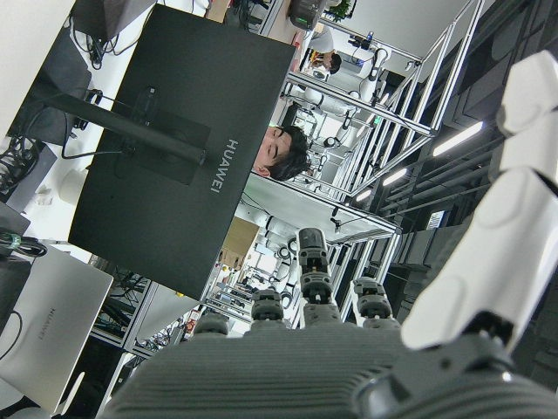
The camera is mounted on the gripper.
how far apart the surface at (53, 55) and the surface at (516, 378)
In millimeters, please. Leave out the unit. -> 816
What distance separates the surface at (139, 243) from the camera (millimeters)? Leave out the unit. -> 803
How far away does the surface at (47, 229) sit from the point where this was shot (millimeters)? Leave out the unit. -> 938
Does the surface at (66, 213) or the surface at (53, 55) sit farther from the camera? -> surface at (66, 213)
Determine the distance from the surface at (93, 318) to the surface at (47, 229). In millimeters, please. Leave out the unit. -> 246
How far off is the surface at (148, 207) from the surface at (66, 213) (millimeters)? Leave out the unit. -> 326
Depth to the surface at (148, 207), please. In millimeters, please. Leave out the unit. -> 801
